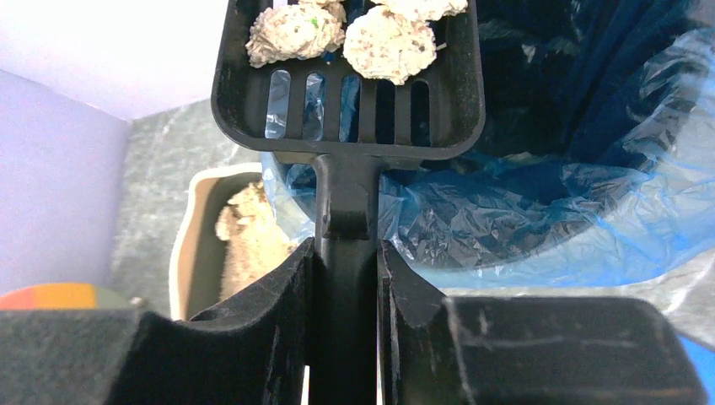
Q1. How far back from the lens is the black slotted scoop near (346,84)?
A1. Roughly 0.161 m

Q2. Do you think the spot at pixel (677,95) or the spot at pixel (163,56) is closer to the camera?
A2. The spot at pixel (677,95)

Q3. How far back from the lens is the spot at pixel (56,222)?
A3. Roughly 0.716 m

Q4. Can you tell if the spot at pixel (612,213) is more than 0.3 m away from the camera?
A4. Nope

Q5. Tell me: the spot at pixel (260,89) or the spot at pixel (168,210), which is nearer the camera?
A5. The spot at pixel (260,89)

